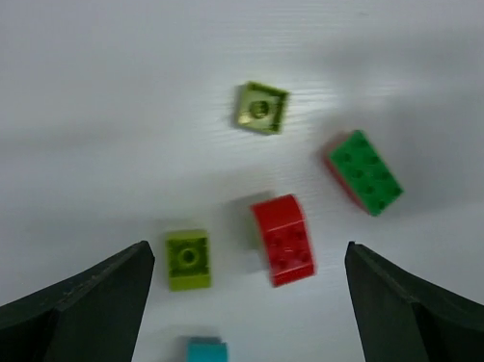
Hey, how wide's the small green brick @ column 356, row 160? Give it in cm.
3.3

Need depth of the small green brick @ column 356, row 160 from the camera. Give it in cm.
28.3

